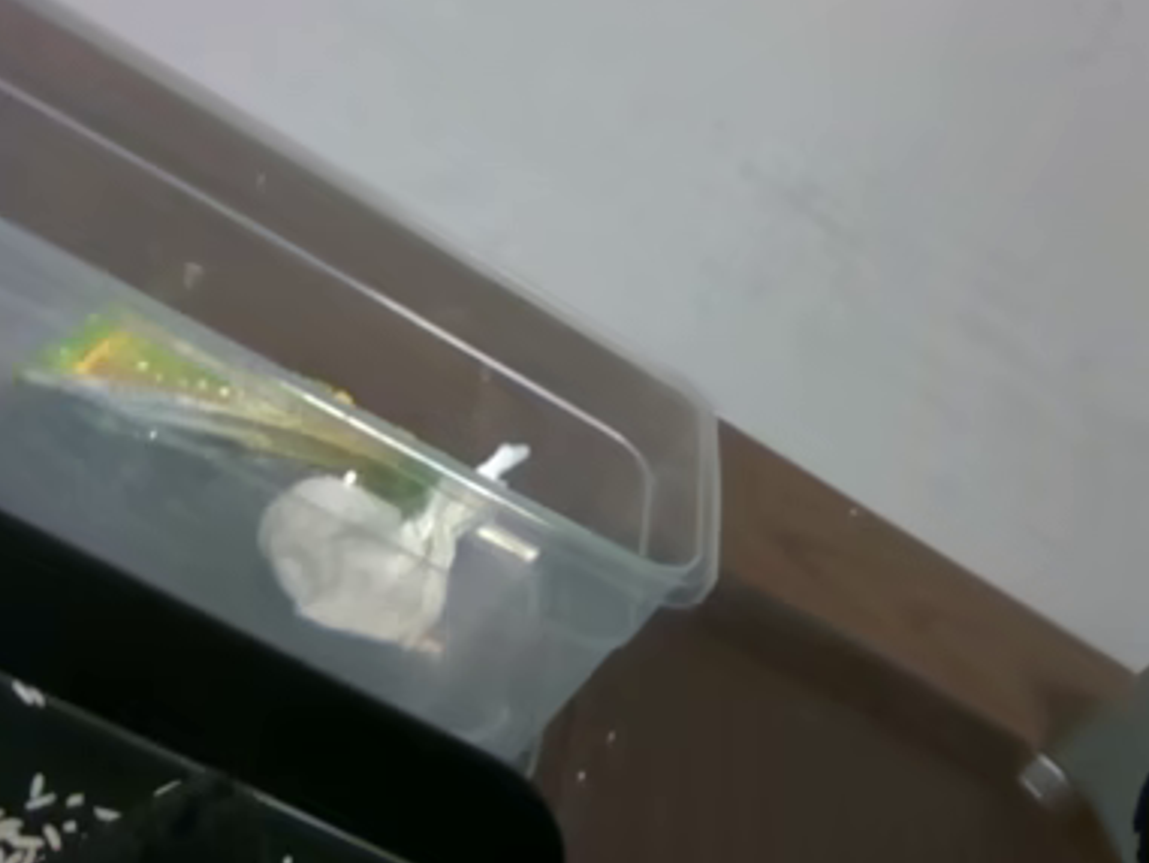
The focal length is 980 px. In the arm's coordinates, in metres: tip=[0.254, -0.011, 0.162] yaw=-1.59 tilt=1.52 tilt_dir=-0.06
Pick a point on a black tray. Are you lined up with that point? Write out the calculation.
Black tray: at (408, 822)
Going straight down, the gripper lands: below the image
Error right in the image ≈ 0.016 m
Error up in the image ≈ 0.118 m
Image right, in the arm's axes = (cos(yaw), sin(yaw)) = (cos(-1.59), sin(-1.59)) = (-0.019, -1.000)
Image up, in the arm's axes = (-sin(yaw), cos(yaw)) = (1.000, -0.019)
Move = error right * image right + error up * image up = 0.016 * (-0.019, -1.000) + 0.118 * (1.000, -0.019) = (0.118, -0.018) m
Target = tip + move = (0.254, -0.011) + (0.118, -0.018) = (0.372, -0.029) m
Length of the move = sqrt(0.118^2 + (-0.018)^2) = 0.119 m
Lined up (within 0.02 m)? 0.119 >= 0.02, so no
